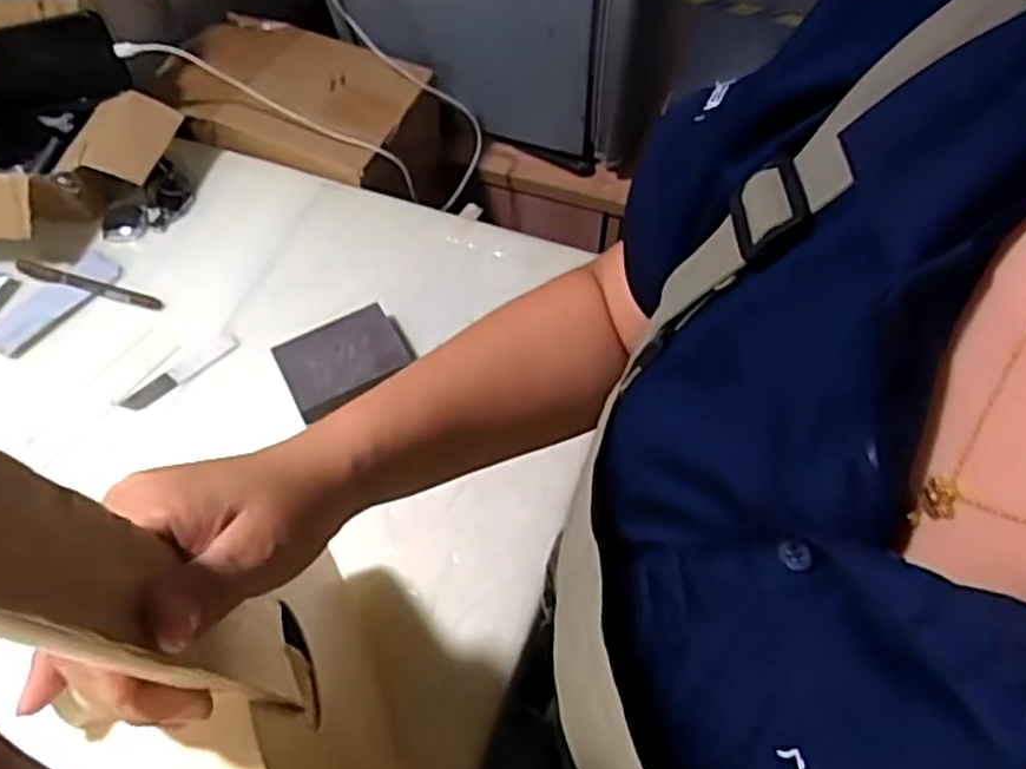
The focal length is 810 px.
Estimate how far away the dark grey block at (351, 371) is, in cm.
66.2
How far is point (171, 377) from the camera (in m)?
0.67
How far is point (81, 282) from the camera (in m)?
0.70
